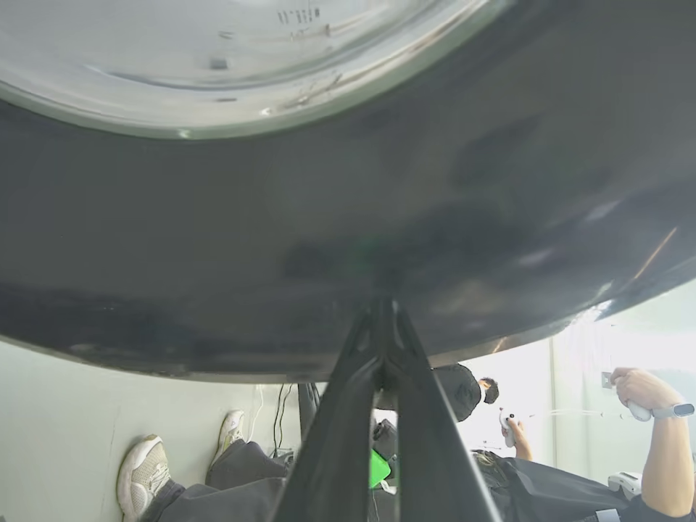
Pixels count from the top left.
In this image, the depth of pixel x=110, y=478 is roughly 67 centimetres.
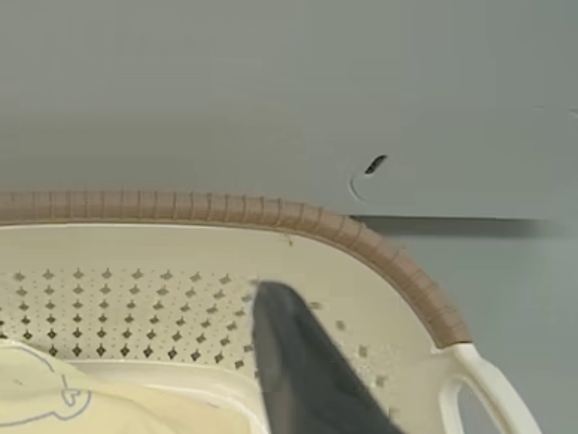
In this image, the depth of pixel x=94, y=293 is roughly 31 centimetres.
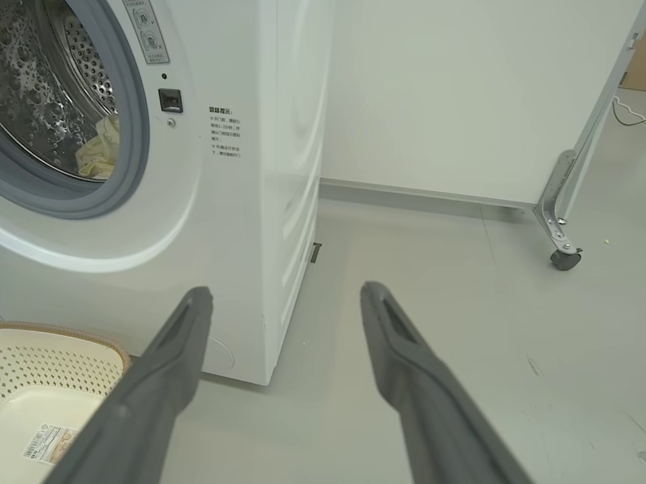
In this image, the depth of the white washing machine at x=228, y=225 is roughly 40 centimetres.
